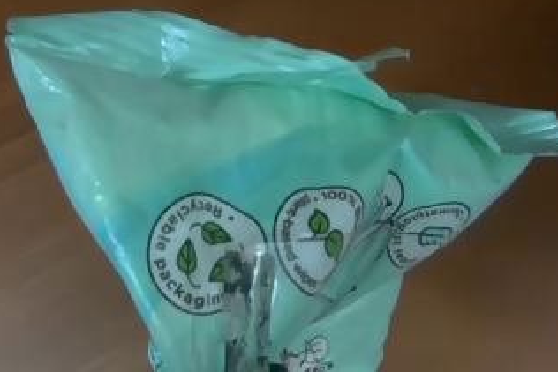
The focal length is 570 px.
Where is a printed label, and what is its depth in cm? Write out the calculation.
Pixel: (200, 224)
Edge pixels: (167, 298), (227, 203)
Span in the image = √((227 - 167)² + (298 - 203)²) = 112 px
True span ≈ 1.6 cm
Depth = focal length · true span / span in the image = 570 · 1.6 / 112 = 8.1 cm
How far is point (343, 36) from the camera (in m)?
0.235
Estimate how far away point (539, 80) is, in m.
0.228
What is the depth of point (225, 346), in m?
0.076
